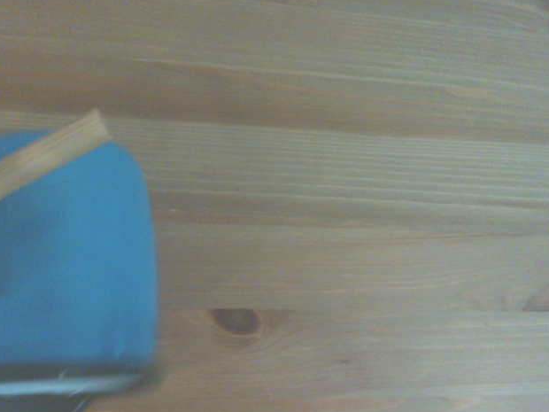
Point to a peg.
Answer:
(44, 153)

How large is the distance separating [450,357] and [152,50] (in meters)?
0.242

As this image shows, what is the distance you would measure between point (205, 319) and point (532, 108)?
248 millimetres

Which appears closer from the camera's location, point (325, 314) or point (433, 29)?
point (325, 314)

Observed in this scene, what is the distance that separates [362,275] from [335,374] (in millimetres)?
56

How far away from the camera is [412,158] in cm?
32.6

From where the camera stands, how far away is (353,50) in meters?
0.338

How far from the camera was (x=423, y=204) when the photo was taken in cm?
32.0

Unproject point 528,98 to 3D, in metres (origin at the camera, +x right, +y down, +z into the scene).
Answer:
(0.165, -0.070, 0.353)

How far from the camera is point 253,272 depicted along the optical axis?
0.957 feet

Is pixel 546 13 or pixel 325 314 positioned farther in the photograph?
pixel 546 13

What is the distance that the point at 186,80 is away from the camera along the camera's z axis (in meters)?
0.311

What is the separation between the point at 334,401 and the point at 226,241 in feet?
0.335

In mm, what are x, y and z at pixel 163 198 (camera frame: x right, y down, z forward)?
(-61, -4, 292)

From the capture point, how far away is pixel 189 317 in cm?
27.9

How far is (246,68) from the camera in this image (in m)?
0.321

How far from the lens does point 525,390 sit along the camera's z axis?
0.305 metres
